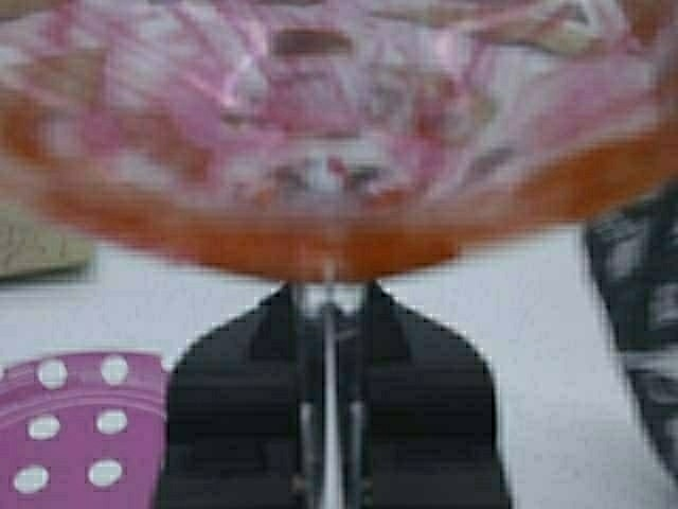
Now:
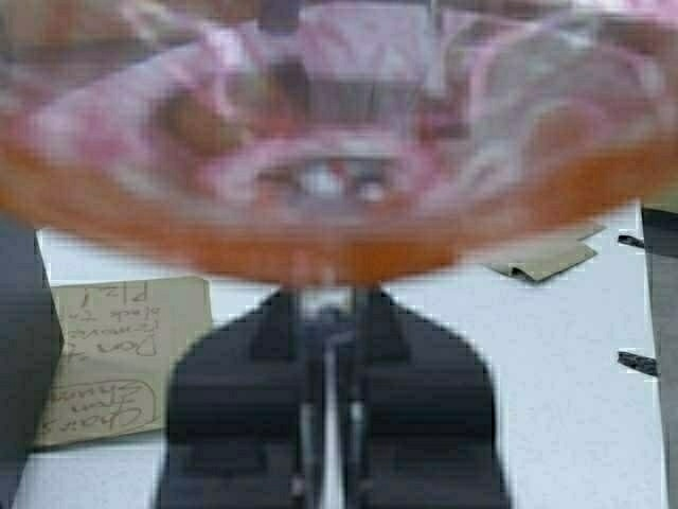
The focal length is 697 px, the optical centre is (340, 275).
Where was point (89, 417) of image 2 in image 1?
out of view
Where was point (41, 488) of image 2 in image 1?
out of view
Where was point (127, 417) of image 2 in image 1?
[32, 255]
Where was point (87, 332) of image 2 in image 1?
out of view
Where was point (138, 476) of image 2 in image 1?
[45, 316]
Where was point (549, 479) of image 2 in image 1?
[566, 304]
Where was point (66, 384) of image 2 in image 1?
out of view
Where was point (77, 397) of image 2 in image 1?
out of view
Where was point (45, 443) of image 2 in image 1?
out of view
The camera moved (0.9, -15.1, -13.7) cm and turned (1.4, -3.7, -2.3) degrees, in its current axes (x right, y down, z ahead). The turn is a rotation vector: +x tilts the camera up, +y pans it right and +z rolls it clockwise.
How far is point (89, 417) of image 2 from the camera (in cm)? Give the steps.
In image 1: out of view, so can't triangulate
Estimated depth ~ 68.5 cm
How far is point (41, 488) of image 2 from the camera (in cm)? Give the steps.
In image 1: out of view, so can't triangulate
Estimated depth ~ 61.5 cm
